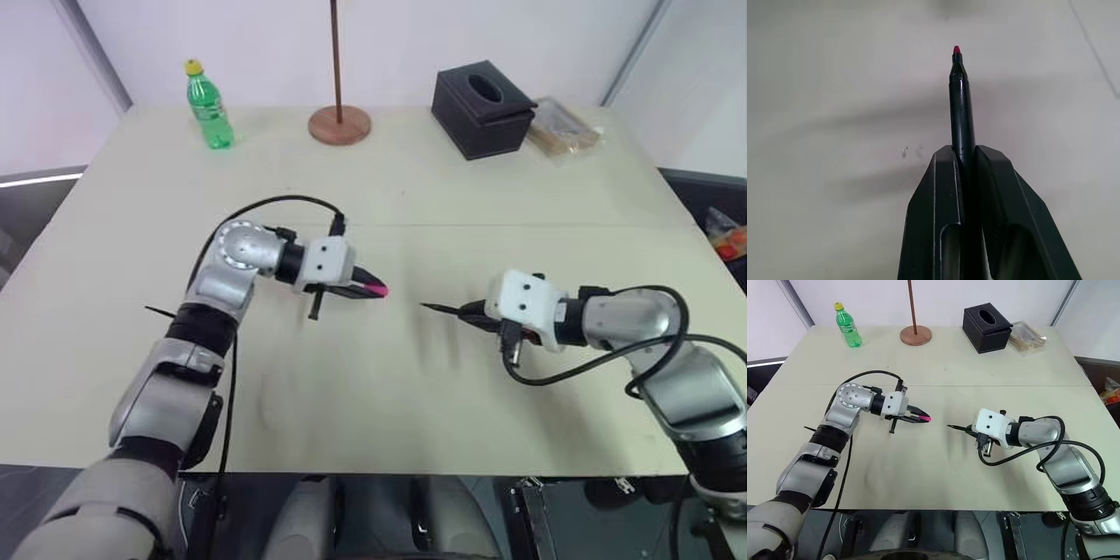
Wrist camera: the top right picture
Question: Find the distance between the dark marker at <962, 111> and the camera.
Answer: Roughly 0.097 m.

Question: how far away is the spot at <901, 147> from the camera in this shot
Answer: Its depth is about 0.165 m.

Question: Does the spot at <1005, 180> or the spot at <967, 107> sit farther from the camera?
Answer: The spot at <967, 107> is more distant.

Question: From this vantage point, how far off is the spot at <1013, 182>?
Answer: Roughly 0.067 m.

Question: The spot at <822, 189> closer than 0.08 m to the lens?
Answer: No.

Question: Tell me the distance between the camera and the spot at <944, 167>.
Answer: That's 0.074 m.

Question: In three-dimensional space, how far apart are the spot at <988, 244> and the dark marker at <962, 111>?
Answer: I'd say 0.051 m.

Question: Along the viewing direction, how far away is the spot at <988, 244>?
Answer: Around 0.070 m.

